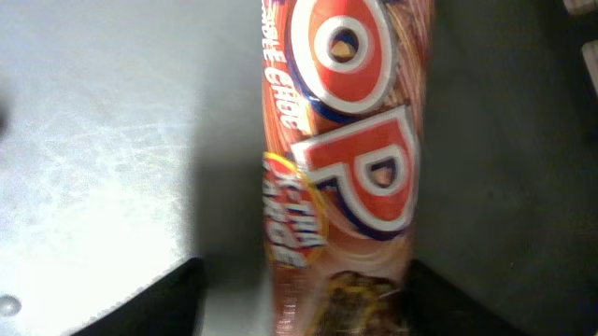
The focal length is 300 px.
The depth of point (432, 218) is 0.101 m.
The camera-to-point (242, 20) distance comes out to 0.084 m.
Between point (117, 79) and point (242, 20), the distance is 0.038 m.
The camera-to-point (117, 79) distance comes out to 0.083 m.
